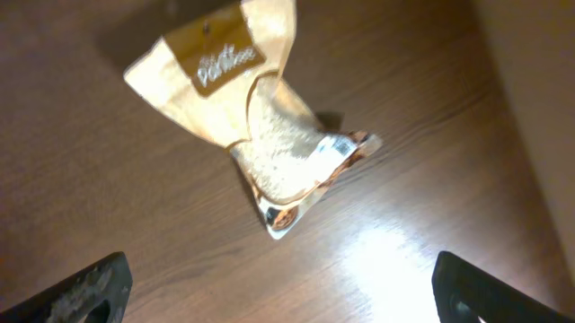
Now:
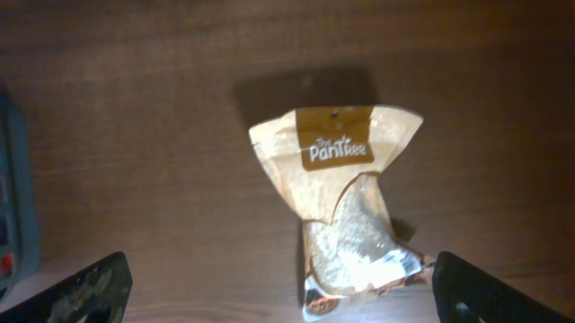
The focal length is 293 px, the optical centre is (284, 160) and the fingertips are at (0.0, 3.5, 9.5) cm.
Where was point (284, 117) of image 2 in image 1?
[155, 50]
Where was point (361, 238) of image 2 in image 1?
[291, 142]
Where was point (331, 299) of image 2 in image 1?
[290, 209]
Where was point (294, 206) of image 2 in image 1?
[212, 139]
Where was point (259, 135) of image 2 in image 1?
[141, 81]
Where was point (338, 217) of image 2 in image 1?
[260, 130]
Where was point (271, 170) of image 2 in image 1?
[174, 114]
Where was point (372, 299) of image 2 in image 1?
[325, 192]
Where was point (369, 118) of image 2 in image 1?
[244, 19]
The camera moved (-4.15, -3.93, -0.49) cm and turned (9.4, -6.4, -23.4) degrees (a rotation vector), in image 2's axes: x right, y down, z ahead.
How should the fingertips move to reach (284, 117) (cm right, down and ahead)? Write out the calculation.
Same point in image 1: (155, 50)
Lens distortion: small
With the camera's turn undone = (155, 50) rotated by (-9.4, 6.4, 23.4) degrees = (237, 72)
Shift in x = 237 - 284 = -47 px
Pixels from centre = 237 - 284 = -47 px
Depth = (focal length * move right - pixels from centre * move ahead) / shift = (293 * (-4.15) - (-47) * (-0.49)) / (-47) = (-1215.95 - 23.03) / (-47) = -1238.98 / (-47) = 26.4 cm
Right of the camera = (x - centre x) * depth / focal length = (284 - 284) * 26.4 / 293 = 0.0 cm
Down from the camera = (y - centre y) * depth / focal length = (117 - 160) * 26.4 / 293 = -3.9 cm
From the fingertips = (right, down, depth) - fingertips = (0.0, -3.9, 26.4) - (0.0, 3.5, 9.5) = (0.0, -7.4, 16.9) cm
Between the fingers? no
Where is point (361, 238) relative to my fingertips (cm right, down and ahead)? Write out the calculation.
Same point in image 1: (291, 142)
Lens distortion: small
With the camera's turn undone = (291, 142) rotated by (-9.4, 6.4, 23.4) degrees = (320, 200)
Shift in x = 320 - 361 = -41 px
Pixels from centre = 320 - 284 = 36 px
Depth = (focal length * move right - pixels from centre * move ahead) / shift = (293 * (-4.15) - 36 * (-0.49)) / (-41) = (-1215.95 - (-17.64)) / (-41) = -1198.31 / (-41) = 29.2 cm
Right of the camera = (x - centre x) * depth / focal length = (361 - 284) * 29.2 / 293 = 7.7 cm
Down from the camera = (y - centre y) * depth / focal length = (238 - 160) * 29.2 / 293 = 7.8 cm
From the fingertips = (right, down, depth) - fingertips = (7.7, 7.8, 29.2) - (0.0, 3.5, 9.5) = (7.7, 4.3, 19.7) cm
Between the fingers? no
